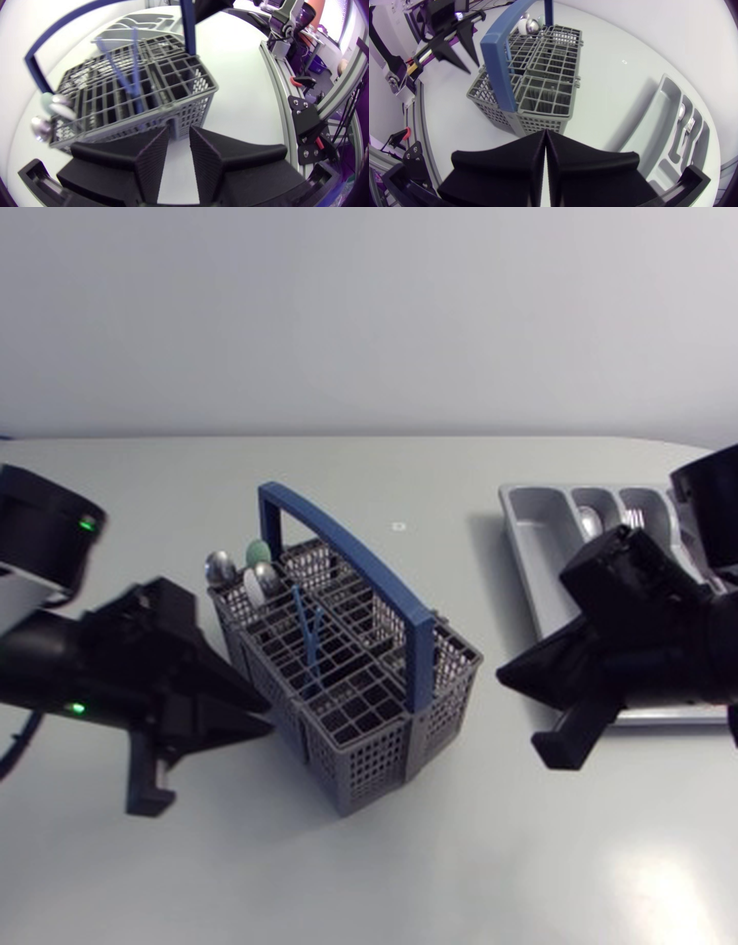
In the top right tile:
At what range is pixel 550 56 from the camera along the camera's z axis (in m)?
0.201

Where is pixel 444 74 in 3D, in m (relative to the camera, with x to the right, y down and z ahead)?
(-0.387, -0.099, 0.350)

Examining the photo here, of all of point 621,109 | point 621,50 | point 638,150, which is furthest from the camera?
point 621,50

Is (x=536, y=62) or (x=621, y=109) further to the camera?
(x=621, y=109)

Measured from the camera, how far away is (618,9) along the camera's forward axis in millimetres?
487

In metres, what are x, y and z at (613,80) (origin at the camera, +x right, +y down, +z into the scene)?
(0.167, -0.063, 0.344)

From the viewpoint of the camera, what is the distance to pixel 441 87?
31.8 centimetres

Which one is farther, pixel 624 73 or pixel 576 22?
pixel 576 22

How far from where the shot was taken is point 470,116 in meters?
0.274

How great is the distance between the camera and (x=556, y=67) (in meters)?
0.186

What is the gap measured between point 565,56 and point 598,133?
0.550 feet

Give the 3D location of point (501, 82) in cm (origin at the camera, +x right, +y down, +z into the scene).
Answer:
(-5.2, -2.1, 12.6)

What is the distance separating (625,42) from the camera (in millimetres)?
465

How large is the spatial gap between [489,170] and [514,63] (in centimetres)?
18.2

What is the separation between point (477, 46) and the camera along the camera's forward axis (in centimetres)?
42.7

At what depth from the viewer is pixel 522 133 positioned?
22.2 centimetres

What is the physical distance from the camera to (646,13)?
390mm

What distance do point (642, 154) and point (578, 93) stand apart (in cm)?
21.1

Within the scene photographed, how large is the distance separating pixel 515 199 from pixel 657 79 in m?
0.508

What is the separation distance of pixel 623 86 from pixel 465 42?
38.3 centimetres

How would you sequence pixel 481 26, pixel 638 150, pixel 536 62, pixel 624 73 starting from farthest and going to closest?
pixel 481 26, pixel 624 73, pixel 638 150, pixel 536 62

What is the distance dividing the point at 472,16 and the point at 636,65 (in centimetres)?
49.0

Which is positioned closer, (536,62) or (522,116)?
(522,116)
